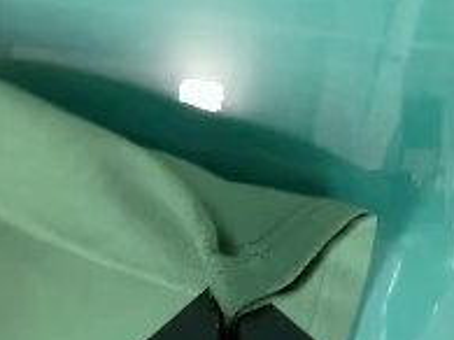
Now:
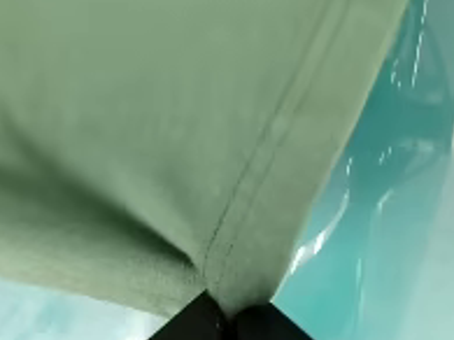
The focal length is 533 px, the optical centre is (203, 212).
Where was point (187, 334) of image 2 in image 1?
on the gripper
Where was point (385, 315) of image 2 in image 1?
out of view
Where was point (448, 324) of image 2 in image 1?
out of view
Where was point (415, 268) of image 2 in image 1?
out of view
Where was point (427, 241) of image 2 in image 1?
out of view
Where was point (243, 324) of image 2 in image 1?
on the gripper
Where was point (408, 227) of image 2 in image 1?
out of view
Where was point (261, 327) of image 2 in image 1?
on the gripper
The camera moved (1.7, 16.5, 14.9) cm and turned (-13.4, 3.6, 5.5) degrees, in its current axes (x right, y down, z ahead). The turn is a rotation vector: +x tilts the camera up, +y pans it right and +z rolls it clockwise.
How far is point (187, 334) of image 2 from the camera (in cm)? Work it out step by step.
Same point in image 1: it moves with the camera, so can't triangulate
Depth by eye: about 12.5 cm
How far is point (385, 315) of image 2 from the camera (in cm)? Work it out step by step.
Same point in image 1: out of view, so can't triangulate
Depth by eye: about 27.0 cm
